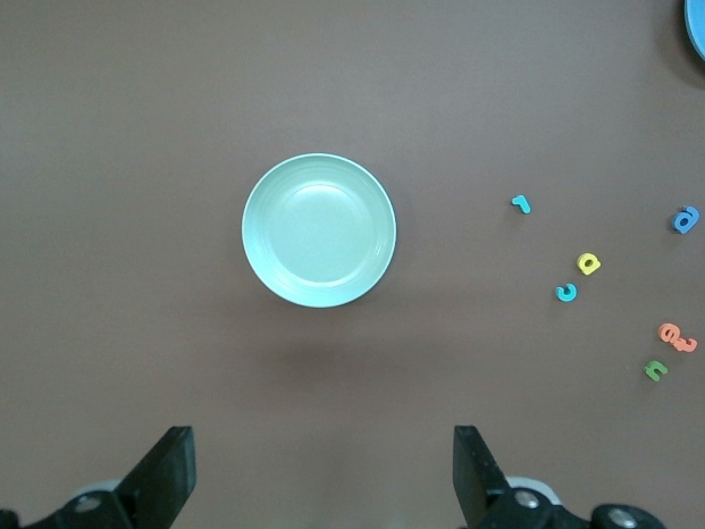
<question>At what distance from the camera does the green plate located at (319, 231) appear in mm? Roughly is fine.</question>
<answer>approximately 585 millimetres</answer>
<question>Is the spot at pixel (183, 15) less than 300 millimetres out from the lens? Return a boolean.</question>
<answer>false</answer>
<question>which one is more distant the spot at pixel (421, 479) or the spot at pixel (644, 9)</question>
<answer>the spot at pixel (421, 479)</answer>
